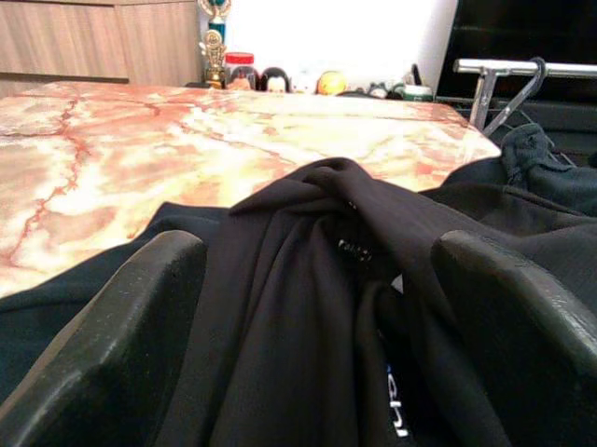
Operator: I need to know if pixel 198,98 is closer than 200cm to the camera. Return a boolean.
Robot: True
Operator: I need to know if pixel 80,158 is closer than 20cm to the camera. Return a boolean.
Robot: False
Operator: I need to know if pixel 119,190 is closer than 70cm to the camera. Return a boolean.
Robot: True
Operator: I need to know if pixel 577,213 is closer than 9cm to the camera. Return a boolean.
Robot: False
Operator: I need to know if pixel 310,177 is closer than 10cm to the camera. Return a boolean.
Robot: False
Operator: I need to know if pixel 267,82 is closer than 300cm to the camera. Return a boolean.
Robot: True
